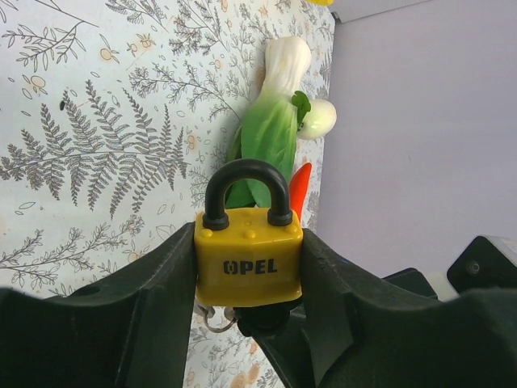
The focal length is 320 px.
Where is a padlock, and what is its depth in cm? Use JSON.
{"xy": [248, 246], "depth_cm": 12.1}
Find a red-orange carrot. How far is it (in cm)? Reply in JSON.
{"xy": [299, 186], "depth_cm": 47.2}
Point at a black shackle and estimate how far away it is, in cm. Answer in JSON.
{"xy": [241, 169], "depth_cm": 11.5}
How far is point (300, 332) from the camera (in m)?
0.163
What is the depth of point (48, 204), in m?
0.206
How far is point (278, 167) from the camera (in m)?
0.346
